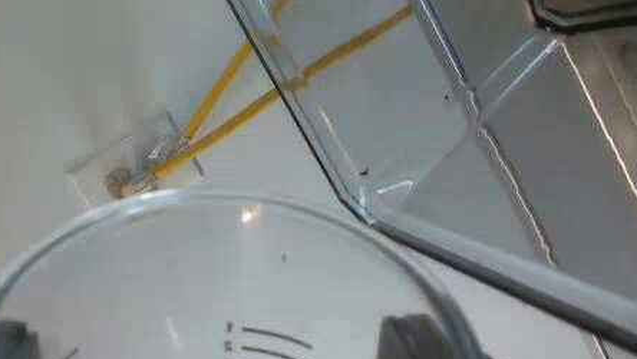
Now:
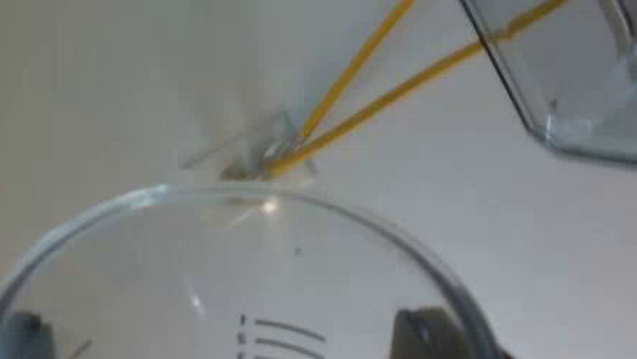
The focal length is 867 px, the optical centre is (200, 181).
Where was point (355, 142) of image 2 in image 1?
[238, 143]
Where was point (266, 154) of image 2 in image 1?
[150, 156]
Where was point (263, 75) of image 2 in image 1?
[144, 76]
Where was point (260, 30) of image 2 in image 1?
[139, 31]
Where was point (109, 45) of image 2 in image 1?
out of view
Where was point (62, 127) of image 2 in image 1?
out of view
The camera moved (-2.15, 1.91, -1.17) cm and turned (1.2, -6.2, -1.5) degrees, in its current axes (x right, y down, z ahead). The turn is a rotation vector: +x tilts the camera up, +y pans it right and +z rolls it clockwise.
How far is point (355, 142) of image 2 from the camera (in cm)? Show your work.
Match in image 1: (238, 143)
Lens distortion: small
Corrected for the turn = (238, 143) rotated by (-1.2, 6.2, 1.5) degrees = (334, 163)
Disparity in x = 334 − 355 = -21 px
Pixels from centre = 334 − 200 = 134 px
Depth = (focal length × move right − pixels from centre × move ahead) / disparity = (867 × (-2.15) − 134 × (-1.17)) / (-21) = (-1864.05 − (-156.78)) / (-21) = -1707.27 / (-21) = 81.3 cm
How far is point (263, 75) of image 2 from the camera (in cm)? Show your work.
Match in image 1: (144, 76)
Lens distortion: small
Corrected for the turn = (144, 76) rotated by (-1.2, 6.2, 1.5) degrees = (240, 94)
Disparity in x = 240 − 263 = -23 px
Pixels from centre = 240 − 200 = 40 px
Depth = (focal length × move right − pixels from centre × move ahead) / disparity = (867 × (-2.15) − 40 × (-1.17)) / (-23) = (-1864.05 − (-46.8)) / (-23) = -1817.25 / (-23) = 79.0 cm
